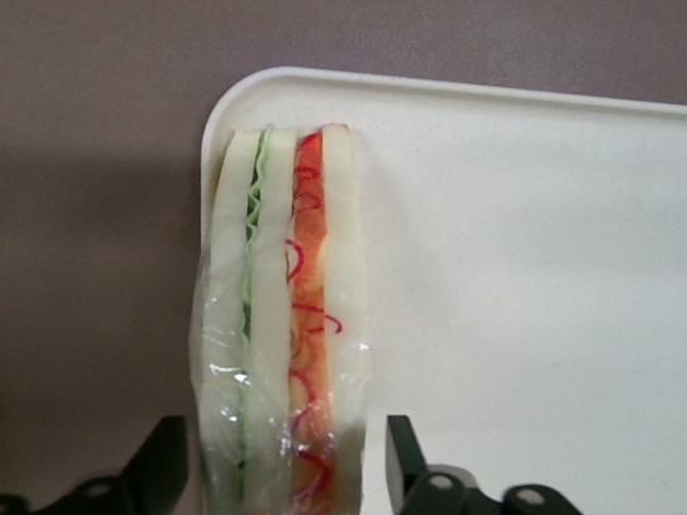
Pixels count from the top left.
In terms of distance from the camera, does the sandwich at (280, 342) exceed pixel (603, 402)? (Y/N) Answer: N
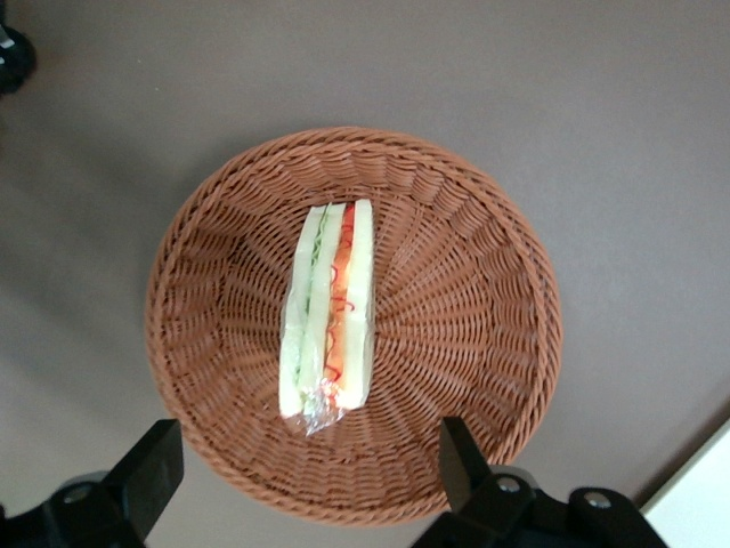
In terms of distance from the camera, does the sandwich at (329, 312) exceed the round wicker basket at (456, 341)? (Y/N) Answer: N
